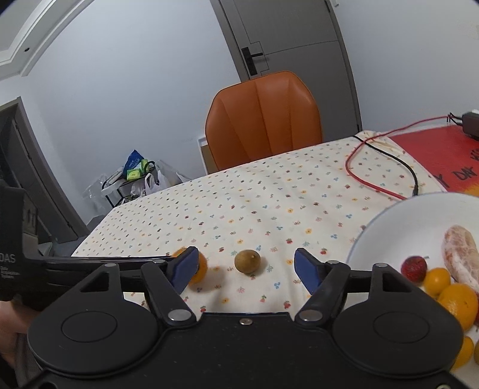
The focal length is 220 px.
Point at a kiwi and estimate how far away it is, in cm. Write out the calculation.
Position in the image: (247, 262)
Opposite edges: (234, 262), (261, 262)
Span in the image = 261 - 234 = 27 px
True span ~ 2.9 cm
Depth = focal length * true span / span in the image = 220 * 2.9 / 27 = 23.6 cm
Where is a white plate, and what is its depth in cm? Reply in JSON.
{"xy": [386, 227], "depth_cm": 17.6}
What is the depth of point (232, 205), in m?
0.358
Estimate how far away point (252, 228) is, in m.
0.293
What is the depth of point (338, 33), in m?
1.288
